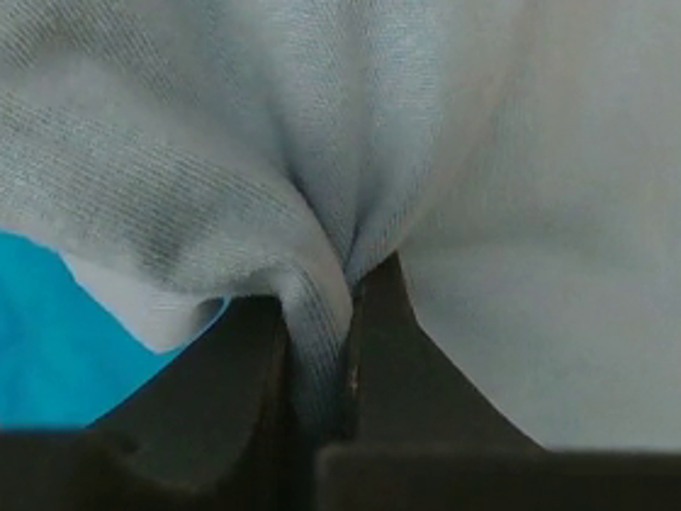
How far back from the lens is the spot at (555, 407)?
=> ~17.9 centimeters
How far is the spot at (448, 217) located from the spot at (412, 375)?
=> ~6.9 centimeters
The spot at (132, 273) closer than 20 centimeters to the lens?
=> yes
